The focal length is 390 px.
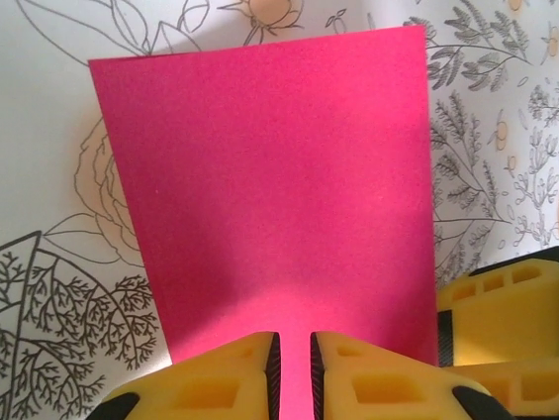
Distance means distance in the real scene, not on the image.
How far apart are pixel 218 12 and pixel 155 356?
0.286 ft

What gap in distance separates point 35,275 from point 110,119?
36 mm

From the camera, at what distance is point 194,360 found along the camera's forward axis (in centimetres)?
7.5

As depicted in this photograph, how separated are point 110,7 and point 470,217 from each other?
161 mm

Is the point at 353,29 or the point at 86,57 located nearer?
the point at 86,57

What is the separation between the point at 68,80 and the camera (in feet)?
0.260

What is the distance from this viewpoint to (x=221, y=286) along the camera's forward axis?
10.3 centimetres

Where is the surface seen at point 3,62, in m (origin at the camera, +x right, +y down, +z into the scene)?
(-0.052, -0.028, 0.073)

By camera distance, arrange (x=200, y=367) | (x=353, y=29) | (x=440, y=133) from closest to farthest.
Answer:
(x=200, y=367)
(x=353, y=29)
(x=440, y=133)

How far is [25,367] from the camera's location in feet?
0.268

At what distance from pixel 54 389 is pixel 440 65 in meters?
0.160

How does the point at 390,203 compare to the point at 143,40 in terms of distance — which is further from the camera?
the point at 390,203

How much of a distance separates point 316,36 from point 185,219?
66 millimetres

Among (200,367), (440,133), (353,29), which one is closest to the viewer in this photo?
(200,367)

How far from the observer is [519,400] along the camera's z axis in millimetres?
93

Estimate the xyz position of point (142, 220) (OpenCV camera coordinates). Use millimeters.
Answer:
(-32, 2, 91)

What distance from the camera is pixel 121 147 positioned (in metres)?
0.086

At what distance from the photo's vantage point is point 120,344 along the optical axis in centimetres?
9.2

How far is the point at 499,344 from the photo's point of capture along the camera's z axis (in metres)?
0.143

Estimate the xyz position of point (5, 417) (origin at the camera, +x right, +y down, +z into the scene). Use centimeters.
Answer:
(-5.7, 4.3, 8.1)

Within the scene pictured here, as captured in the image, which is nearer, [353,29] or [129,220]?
[129,220]

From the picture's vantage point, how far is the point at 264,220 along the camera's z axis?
10.4cm
